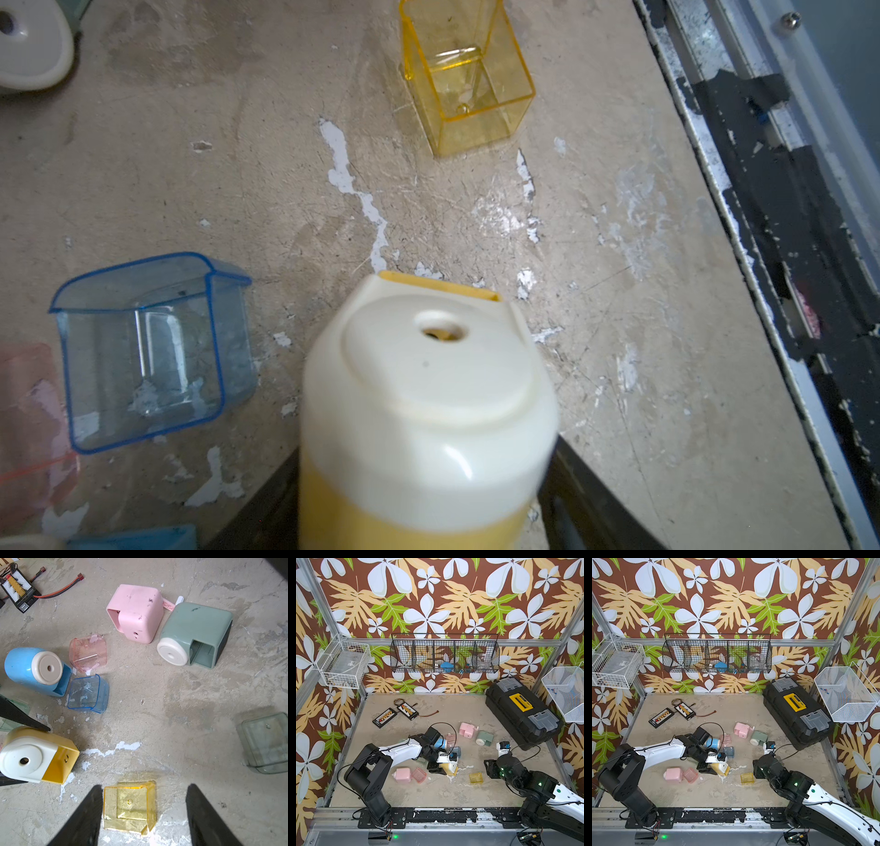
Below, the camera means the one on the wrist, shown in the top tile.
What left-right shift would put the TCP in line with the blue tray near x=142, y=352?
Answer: left 12.8 centimeters
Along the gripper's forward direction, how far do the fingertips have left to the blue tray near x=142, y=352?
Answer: 4.2 centimeters
